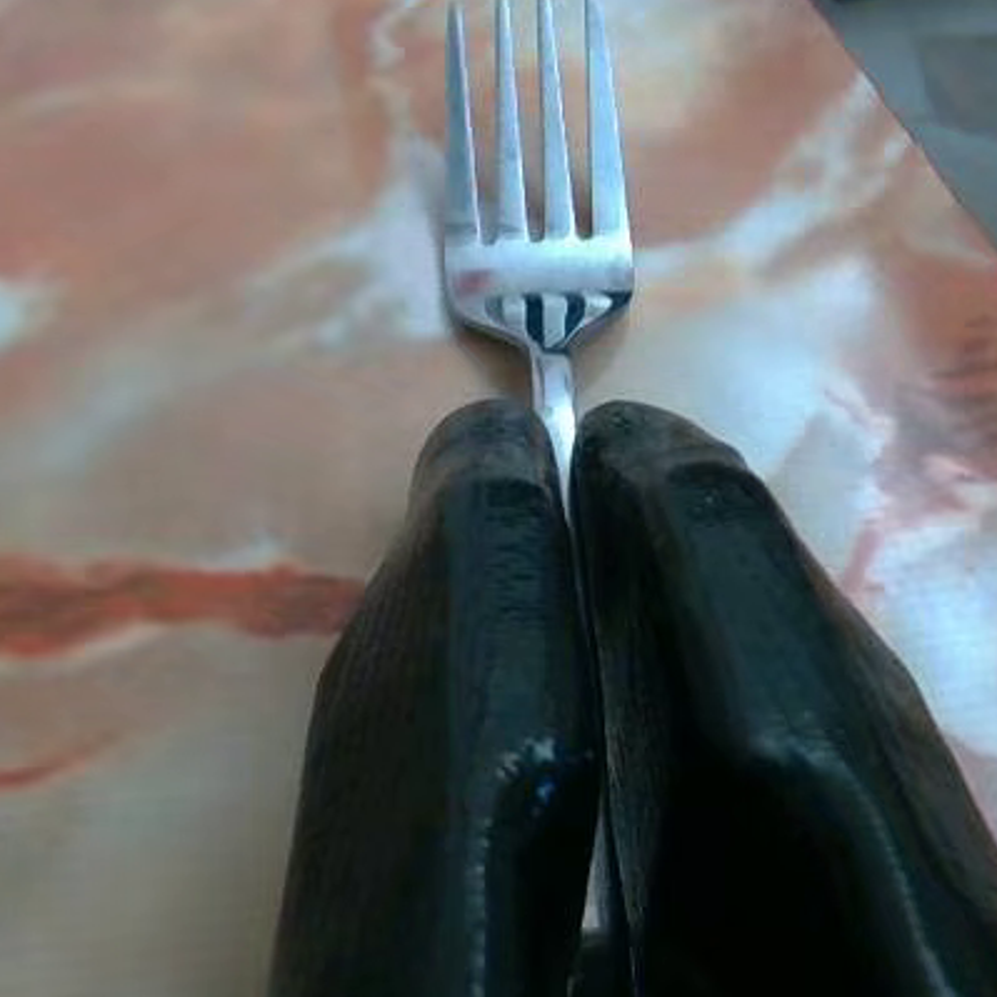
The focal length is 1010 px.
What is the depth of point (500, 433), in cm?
10.2
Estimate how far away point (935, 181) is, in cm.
13.1
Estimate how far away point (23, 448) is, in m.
0.12
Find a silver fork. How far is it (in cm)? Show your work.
Pixel: (540, 293)
Edge pixels: (446, 244), (628, 244)
Size in pixels = 628 - 446 = 182 px
True size ≈ 2.3 cm
Distance from the camera = focal length × true size / size in pixels = 1010 × 2.3 / 182 = 12.8 cm
